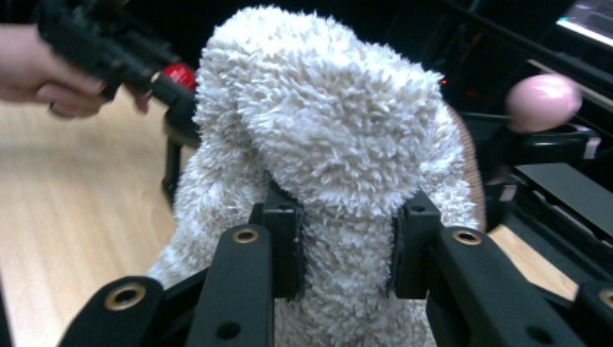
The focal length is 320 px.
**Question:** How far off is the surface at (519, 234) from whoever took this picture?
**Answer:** 158.6 centimeters

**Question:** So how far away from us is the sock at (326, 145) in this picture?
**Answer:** 8.2 centimeters

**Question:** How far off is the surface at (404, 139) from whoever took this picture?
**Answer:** 8.2 centimeters

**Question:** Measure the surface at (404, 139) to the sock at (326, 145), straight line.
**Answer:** 2.1 centimeters

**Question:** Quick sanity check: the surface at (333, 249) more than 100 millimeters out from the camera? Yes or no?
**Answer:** no

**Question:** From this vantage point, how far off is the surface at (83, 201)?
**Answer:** 32.0 centimeters

